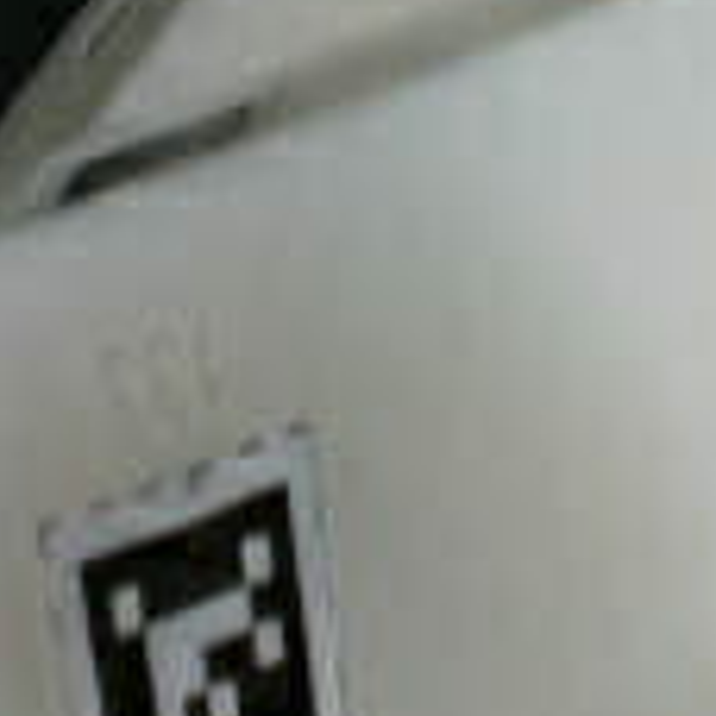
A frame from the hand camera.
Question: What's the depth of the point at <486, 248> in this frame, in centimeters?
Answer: The point at <486, 248> sits about 9.3 centimeters away.

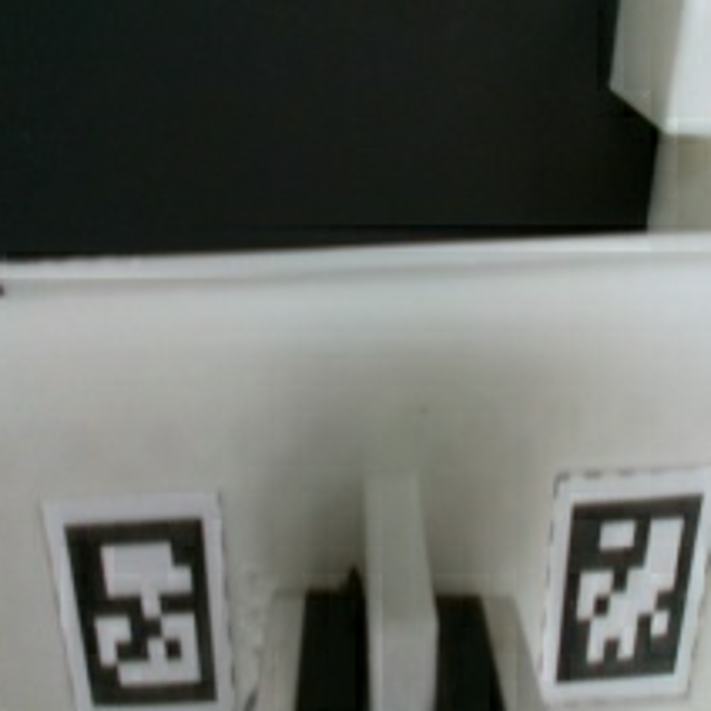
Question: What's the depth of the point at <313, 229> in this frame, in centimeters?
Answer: The point at <313, 229> sits about 13.9 centimeters away.

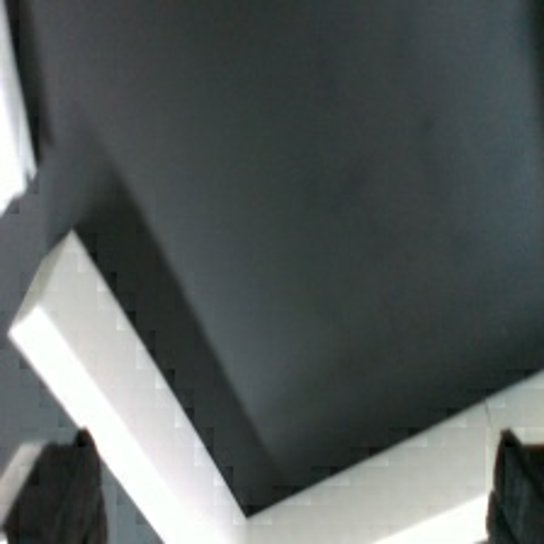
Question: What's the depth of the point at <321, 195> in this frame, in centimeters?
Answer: The point at <321, 195> sits about 16.8 centimeters away.

